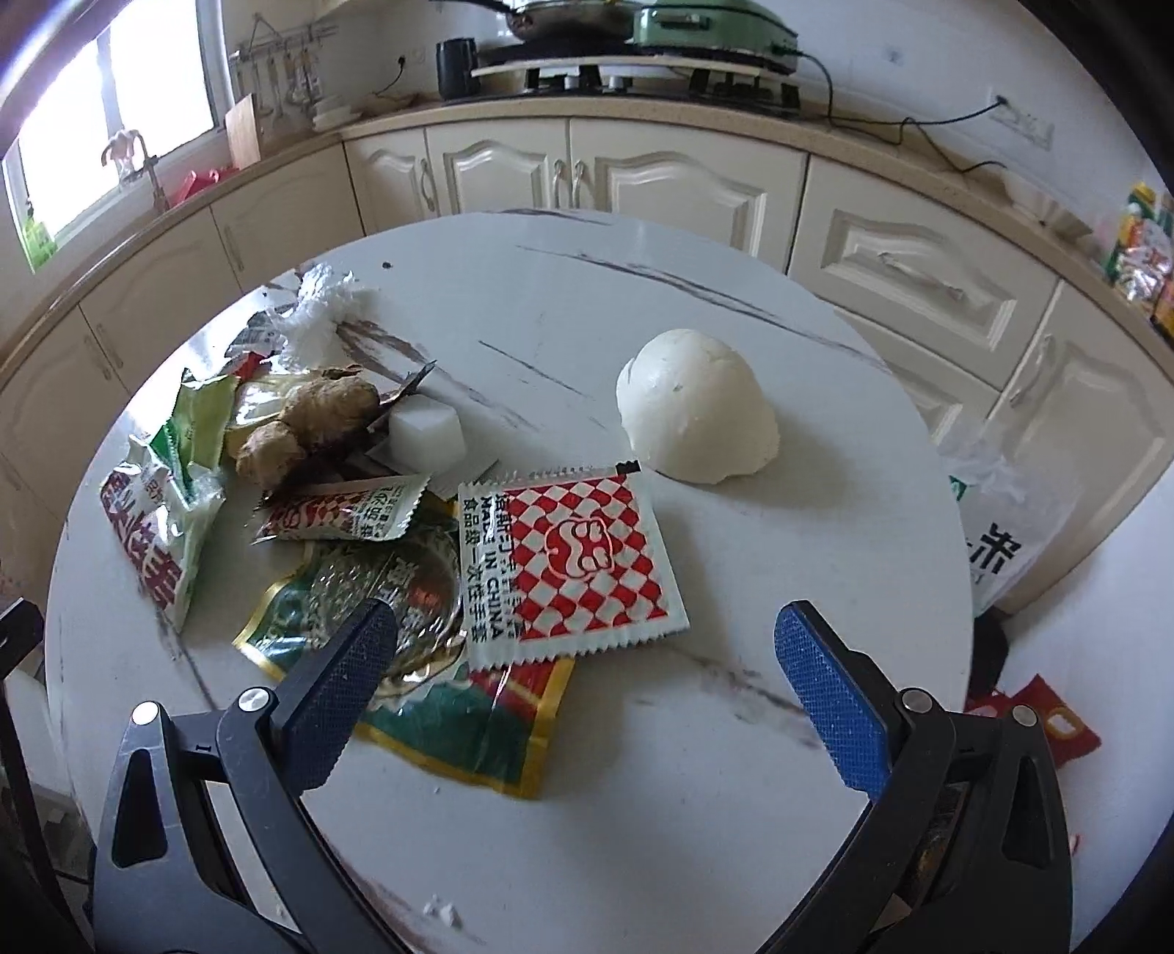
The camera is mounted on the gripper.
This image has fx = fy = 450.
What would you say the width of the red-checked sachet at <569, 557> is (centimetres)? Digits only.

6.3

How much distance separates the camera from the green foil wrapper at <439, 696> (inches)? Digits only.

4.5

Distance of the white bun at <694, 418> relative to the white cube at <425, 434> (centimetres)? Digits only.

9.4

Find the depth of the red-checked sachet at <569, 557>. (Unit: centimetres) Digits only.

13.4

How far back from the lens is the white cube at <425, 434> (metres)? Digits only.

0.153

